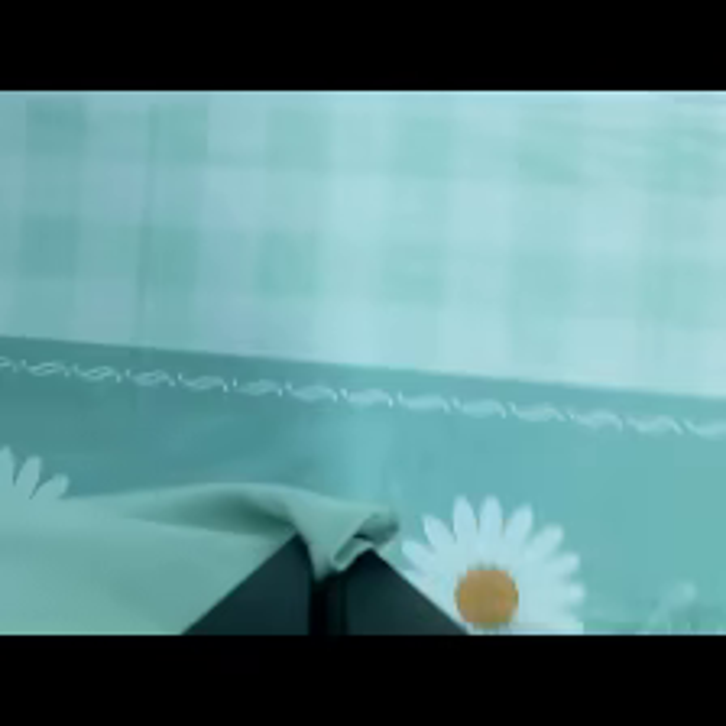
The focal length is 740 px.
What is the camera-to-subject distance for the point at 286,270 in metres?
0.476

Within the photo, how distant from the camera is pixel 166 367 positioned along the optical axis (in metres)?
0.484

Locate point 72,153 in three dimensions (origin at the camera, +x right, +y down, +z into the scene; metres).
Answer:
(-0.158, -0.163, 0.485)

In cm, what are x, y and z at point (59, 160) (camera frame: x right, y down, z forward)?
(-16.6, -15.9, 48.6)

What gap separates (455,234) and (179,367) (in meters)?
0.196

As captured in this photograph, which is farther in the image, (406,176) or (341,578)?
(406,176)

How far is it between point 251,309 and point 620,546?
0.276 m

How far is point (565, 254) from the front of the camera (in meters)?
0.465

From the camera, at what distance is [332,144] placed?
47.4cm

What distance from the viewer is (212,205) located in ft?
1.573

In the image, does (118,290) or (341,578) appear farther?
(118,290)

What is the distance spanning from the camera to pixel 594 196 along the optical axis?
46.3 centimetres

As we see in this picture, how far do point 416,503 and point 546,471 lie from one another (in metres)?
0.084

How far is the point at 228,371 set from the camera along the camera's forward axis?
0.481 m

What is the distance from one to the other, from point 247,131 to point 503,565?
322mm

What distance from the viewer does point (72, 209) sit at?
19.11 inches

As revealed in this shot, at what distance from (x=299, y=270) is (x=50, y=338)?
0.170m

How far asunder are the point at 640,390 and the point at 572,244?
0.100 m

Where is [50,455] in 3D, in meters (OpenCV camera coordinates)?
(-0.174, 0.034, 0.487)

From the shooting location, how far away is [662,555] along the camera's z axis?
1.518ft
